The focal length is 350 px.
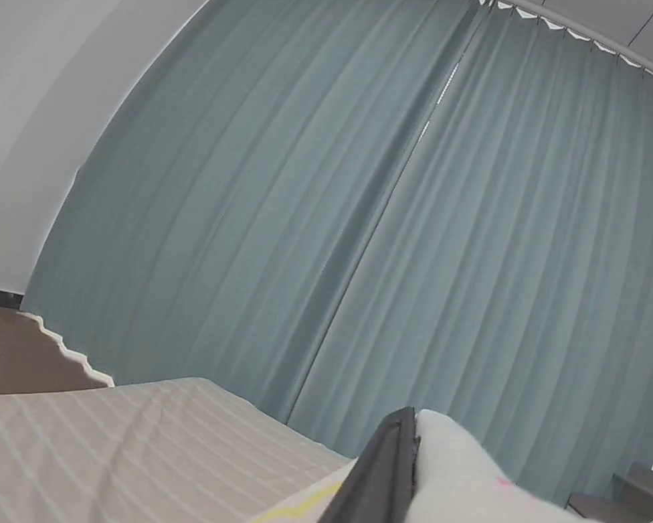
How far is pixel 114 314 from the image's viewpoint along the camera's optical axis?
1615 millimetres

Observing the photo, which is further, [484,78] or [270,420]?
[484,78]

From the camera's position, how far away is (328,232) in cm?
148.6

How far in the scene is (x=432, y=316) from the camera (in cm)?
134.5

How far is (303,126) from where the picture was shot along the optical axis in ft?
5.311

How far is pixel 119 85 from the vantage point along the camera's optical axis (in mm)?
1788

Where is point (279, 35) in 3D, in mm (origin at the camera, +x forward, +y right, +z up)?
(1785, -327, 1274)

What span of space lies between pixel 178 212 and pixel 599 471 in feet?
7.556

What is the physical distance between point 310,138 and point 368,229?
526 mm

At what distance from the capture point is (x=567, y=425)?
1153mm

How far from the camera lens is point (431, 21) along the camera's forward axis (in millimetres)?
1644

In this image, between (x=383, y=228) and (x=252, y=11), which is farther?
(x=252, y=11)

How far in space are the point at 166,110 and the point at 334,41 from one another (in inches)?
39.12

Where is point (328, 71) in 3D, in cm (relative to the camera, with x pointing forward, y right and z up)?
(166.8, -2.4, 97.9)

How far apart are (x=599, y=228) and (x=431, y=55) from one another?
4.096 feet

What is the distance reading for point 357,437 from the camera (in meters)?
1.309

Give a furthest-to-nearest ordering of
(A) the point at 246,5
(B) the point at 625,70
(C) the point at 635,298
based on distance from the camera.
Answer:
(A) the point at 246,5 > (B) the point at 625,70 > (C) the point at 635,298

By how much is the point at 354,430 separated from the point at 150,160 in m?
1.622

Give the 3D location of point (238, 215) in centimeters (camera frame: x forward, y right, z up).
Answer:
(158.3, -40.1, 20.0)

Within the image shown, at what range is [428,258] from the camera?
54.68 inches

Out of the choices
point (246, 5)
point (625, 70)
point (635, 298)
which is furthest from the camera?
point (246, 5)

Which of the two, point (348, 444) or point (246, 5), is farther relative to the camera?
point (246, 5)

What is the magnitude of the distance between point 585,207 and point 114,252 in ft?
7.570
